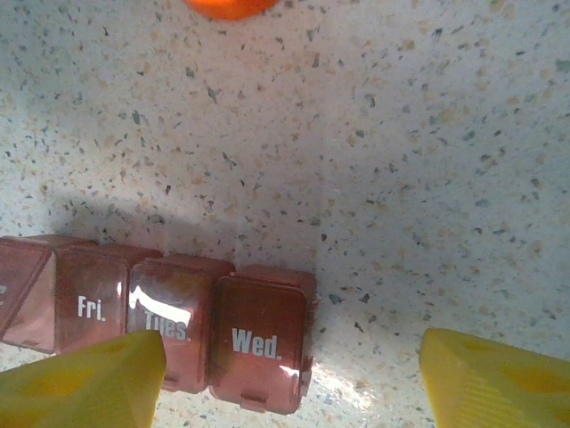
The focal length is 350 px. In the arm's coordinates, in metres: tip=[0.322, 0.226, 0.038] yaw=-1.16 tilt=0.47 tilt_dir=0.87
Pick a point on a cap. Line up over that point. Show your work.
Cap: pixel (264, 303)
Where the gripper would land: (296, 338)
Gap right in the image ≈ -0.009 m
Gap up in the image ≈ 0.009 m
Image right, in the arm's axes = (cos(yaw), sin(yaw)) = (cos(-1.16), sin(-1.16)) = (0.399, -0.917)
Image up, in the arm's axes = (-sin(yaw), cos(yaw)) = (0.917, 0.399)
Move = gap right * image right + gap up * image up = -0.009 * (0.399, -0.917) + 0.009 * (0.917, 0.399) = (0.005, 0.012) m
New position = tip + move = (0.322, 0.226) + (0.005, 0.012) = (0.327, 0.238) m
Length of the move = sqrt(0.005^2 + 0.012^2) = 0.013 m
Lined up before the move (within 0.02 m)? 0.013 < 0.02, so yes
